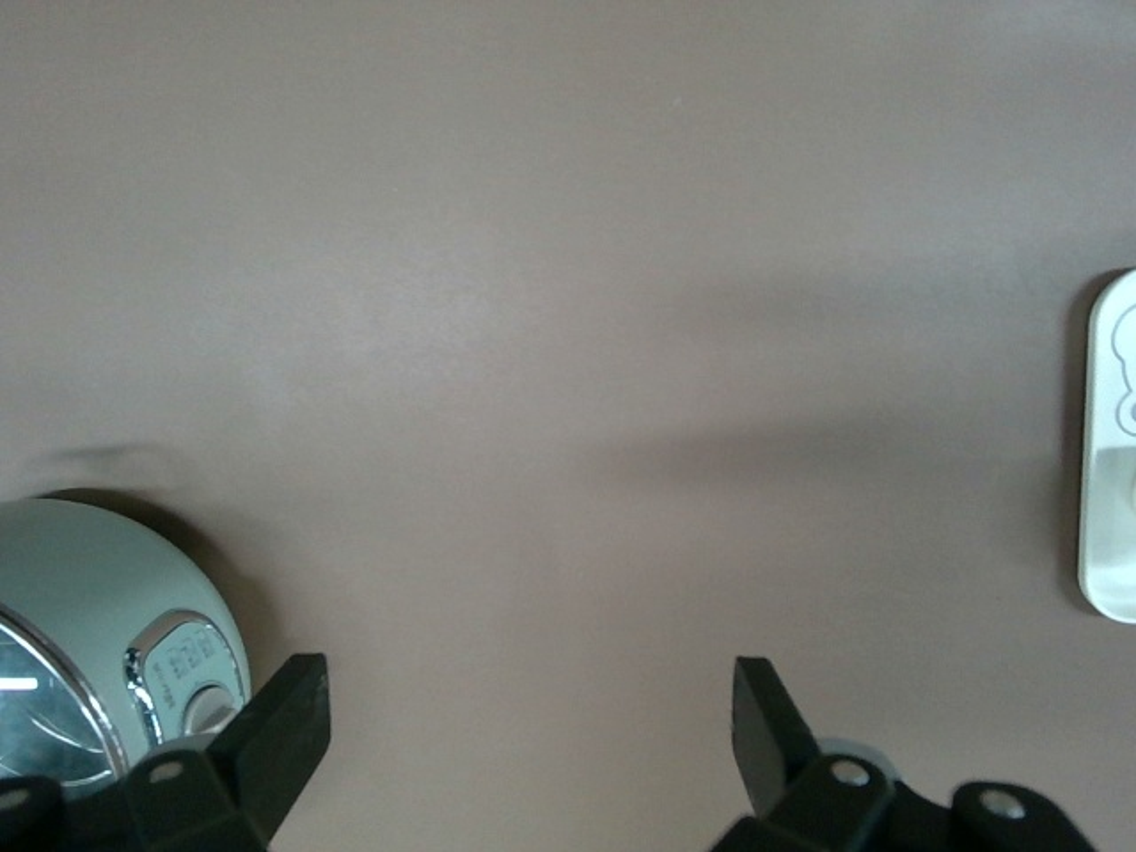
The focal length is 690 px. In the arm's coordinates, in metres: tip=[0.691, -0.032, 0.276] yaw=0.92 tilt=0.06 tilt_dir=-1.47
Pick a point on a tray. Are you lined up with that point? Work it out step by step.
Tray: pixel (1108, 444)
Where the gripper would land: (577, 473)
Gap right in the picture ~ 0.327 m
Gap up in the picture ~ 0.018 m
Picture right, in the arm's axes = (cos(yaw), sin(yaw)) = (cos(0.92), sin(0.92)) = (0.606, 0.796)
Picture up, in the arm's axes = (-sin(yaw), cos(yaw)) = (-0.796, 0.606)
Move = gap right * picture right + gap up * picture up = 0.327 * (0.606, 0.796) + 0.018 * (-0.796, 0.606) = (0.184, 0.271) m
New position = tip + move = (0.691, -0.032) + (0.184, 0.271) = (0.875, 0.239) m
Length of the move = sqrt(0.184**2 + 0.271**2) = 0.328 m
Lined up (within 0.02 m)? 0.328 >= 0.02, so no
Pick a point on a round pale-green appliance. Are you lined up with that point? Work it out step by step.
Round pale-green appliance: pixel (89, 602)
Where the gripper would land: (577, 473)
Gap right in the picture ~ -0.259 m
Gap up in the picture ~ -0.051 m
Picture right, in the arm's axes = (cos(yaw), sin(yaw)) = (cos(0.92), sin(0.92)) = (0.606, 0.796)
Picture up, in the arm's axes = (-sin(yaw), cos(yaw)) = (-0.796, 0.606)
Move = gap right * picture right + gap up * picture up = -0.259 * (0.606, 0.796) + (-0.051) * (-0.796, 0.606) = (-0.116, -0.237) m
New position = tip + move = (0.691, -0.032) + (-0.116, -0.237) = (0.575, -0.269) m
Length of the move = sqrt((-0.116)**2 + (-0.237)**2) = 0.264 m
Lined up (within 0.02 m)? 0.264 >= 0.02, so no
